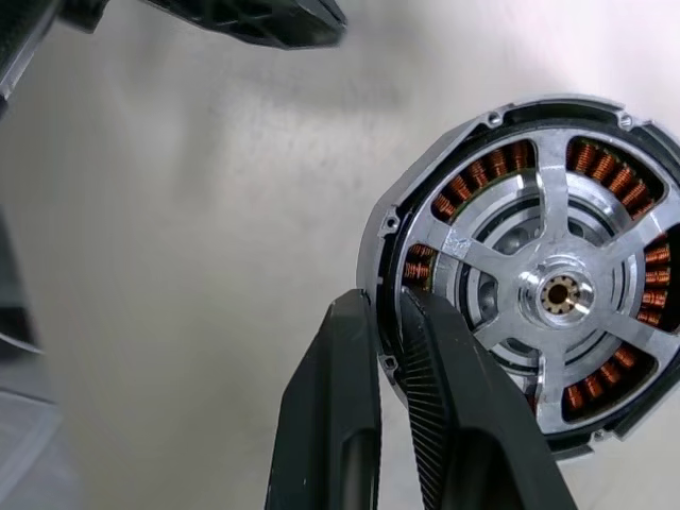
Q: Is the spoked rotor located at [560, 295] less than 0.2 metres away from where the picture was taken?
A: yes
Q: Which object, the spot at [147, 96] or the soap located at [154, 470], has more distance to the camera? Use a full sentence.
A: I don't see any soap in this image.
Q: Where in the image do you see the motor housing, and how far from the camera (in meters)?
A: [532, 276], 0.091 metres
